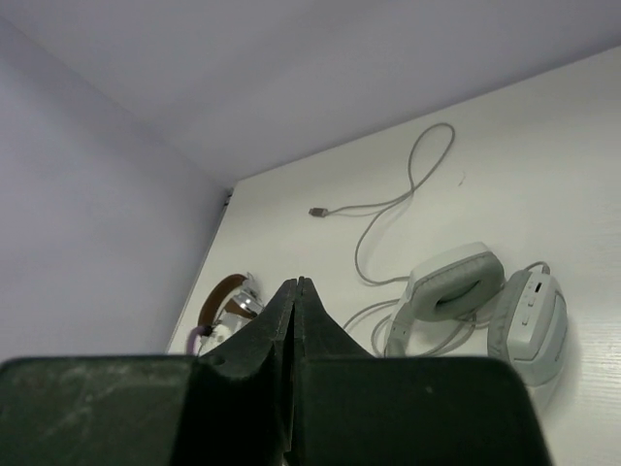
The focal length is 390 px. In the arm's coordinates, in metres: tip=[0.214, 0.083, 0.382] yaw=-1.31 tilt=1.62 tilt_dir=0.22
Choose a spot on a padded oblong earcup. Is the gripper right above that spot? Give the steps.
Padded oblong earcup: pixel (458, 288)
Spot straight below the gripper: below the picture
Error right in the picture ≈ -0.006 m
Error up in the picture ≈ 0.158 m
Picture right, in the arm's axes = (cos(yaw), sin(yaw)) = (cos(-1.31), sin(-1.31)) = (0.258, -0.966)
Picture up, in the arm's axes = (-sin(yaw), cos(yaw)) = (0.966, 0.258)
Move = error right · picture right + error up · picture up = -0.006 · (0.258, -0.966) + 0.158 · (0.966, 0.258) = (0.151, 0.047) m
New position = tip + move = (0.214, 0.083) + (0.151, 0.047) = (0.365, 0.130) m
Length of the move = √(0.151² + 0.047²) = 0.158 m
Lined up (within 0.02 m)? 0.158 ≥ 0.02, so no
